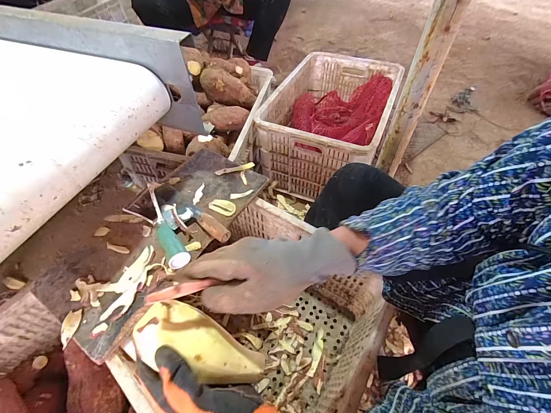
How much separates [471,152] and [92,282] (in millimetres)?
1334

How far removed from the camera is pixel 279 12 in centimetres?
124.2

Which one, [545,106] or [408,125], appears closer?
[408,125]

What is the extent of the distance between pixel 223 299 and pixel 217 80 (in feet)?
2.42

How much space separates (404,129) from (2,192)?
658 millimetres

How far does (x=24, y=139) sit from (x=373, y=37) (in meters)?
2.02

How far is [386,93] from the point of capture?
3.002 ft

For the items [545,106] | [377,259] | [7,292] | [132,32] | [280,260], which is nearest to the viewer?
[280,260]

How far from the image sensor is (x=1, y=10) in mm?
550

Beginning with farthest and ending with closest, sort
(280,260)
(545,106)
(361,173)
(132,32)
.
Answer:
(545,106)
(132,32)
(361,173)
(280,260)

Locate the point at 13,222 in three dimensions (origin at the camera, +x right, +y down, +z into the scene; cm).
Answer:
(-33.9, 2.1, 33.9)

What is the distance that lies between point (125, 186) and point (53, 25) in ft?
1.78

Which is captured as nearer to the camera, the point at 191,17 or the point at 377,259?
the point at 377,259

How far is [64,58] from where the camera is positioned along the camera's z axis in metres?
0.52

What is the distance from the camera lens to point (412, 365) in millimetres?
358

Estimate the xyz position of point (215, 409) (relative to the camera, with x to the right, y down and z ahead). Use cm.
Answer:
(-5.5, 18.5, 23.8)

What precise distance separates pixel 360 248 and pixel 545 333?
0.14 m

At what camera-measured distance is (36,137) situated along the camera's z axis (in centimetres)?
37.1

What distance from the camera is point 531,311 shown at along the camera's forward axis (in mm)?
209

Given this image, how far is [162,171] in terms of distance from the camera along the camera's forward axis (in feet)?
2.45

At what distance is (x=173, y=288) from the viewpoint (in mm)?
260

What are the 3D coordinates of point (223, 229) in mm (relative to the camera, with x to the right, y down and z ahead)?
(-99, 43, 497)

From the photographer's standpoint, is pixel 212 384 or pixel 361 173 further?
pixel 361 173
